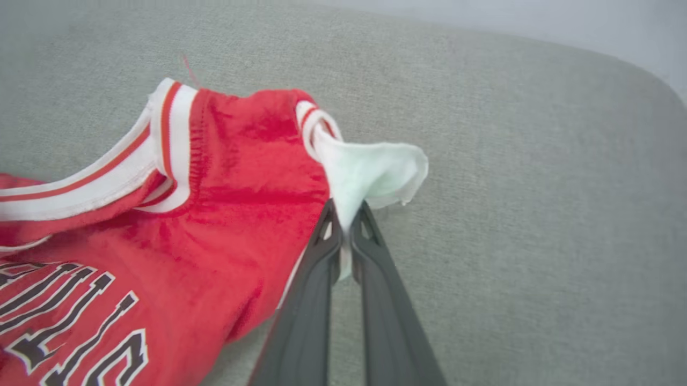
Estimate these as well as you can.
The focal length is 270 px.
Q: Of the two, the surface at x=101, y=258 and the surface at x=104, y=104, which one is farther back? Return JSON.
A: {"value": "surface at x=104, y=104"}
Q: What depth would a depth sensor at the camera report for the surface at x=438, y=260, in cm? Return JSON.
A: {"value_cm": 17.7}
Q: How far is the surface at x=378, y=103 from me, looking through this camera, in cm? Return JSON.
A: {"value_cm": 23.0}
Q: When you look at this picture and think about how far things are from the camera, which would you say is nearer, the surface at x=554, y=208 or the surface at x=358, y=87? Return JSON.
A: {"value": "surface at x=554, y=208"}
Q: Estimate the distance from the camera to the surface at x=441, y=123. (in cm) Return JSON.
A: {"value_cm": 22.3}
